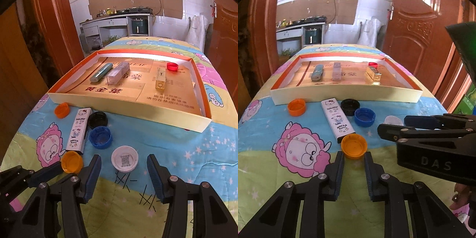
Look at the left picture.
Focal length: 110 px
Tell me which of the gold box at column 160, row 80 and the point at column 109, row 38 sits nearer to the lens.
the gold box at column 160, row 80

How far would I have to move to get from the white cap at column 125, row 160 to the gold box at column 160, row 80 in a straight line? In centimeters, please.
about 14.8 cm

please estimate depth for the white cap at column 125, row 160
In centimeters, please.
about 12.4 cm

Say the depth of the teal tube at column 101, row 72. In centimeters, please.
about 24.6 cm

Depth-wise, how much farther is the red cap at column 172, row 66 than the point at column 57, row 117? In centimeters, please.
about 5.2 cm

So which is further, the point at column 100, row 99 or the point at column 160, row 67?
the point at column 160, row 67

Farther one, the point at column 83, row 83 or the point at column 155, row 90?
the point at column 83, row 83

